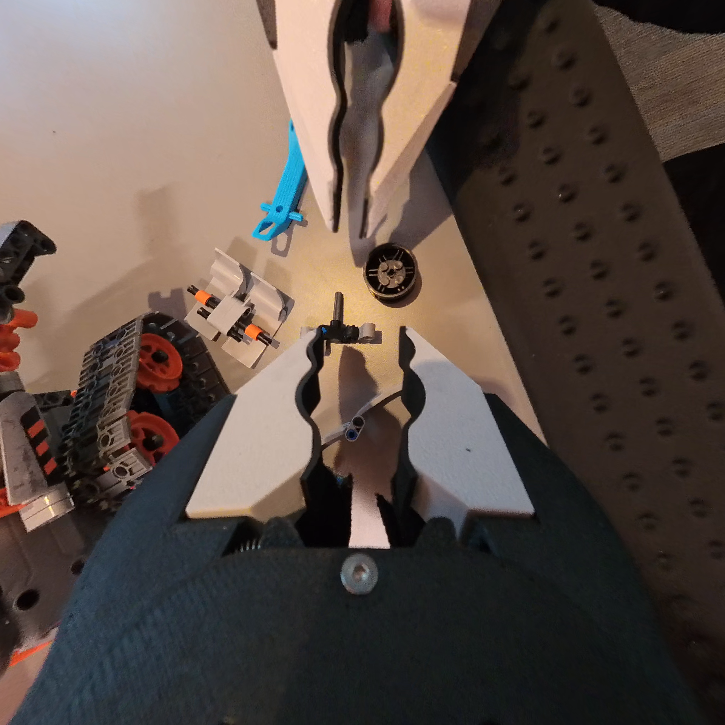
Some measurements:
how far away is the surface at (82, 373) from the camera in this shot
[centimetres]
Depth: 15.9 cm.
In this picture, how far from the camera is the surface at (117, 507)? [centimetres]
13.4 cm, roughly.
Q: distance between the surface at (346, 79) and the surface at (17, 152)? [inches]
It's about 9.5 in.
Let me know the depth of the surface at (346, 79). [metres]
Roughly 0.189 m.
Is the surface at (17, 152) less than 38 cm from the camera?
Yes.
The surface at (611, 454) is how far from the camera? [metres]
0.157 m, roughly.
